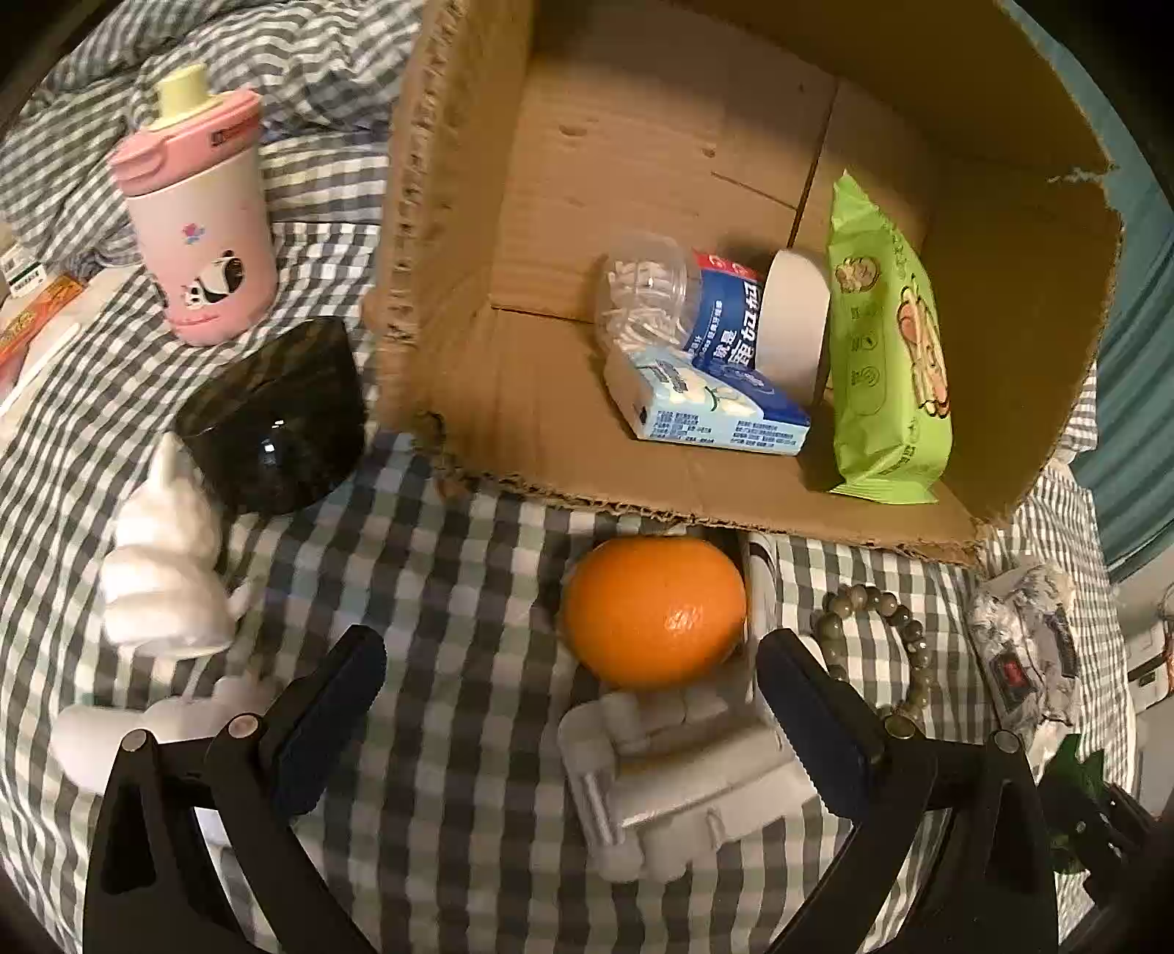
need width of the orange
A: 23 millimetres B: 54 millimetres C: 82 millimetres D: 36 millimetres
B: 54 millimetres
Using depth, how far is the orange near x=654, y=610 from the cardboard box near x=552, y=127?
A: 223 millimetres B: 491 millimetres C: 729 millimetres D: 331 millimetres
A: 223 millimetres
Estimate the distance that separates the small tissue pack near x=723, y=405 and the green wipes pack near x=890, y=392.
A: 277 millimetres B: 137 millimetres C: 68 millimetres
C: 68 millimetres
Out of the cardboard box near x=552, y=127 and the small tissue pack near x=723, y=405, which is closer in?
A: the cardboard box B: the small tissue pack
B: the small tissue pack
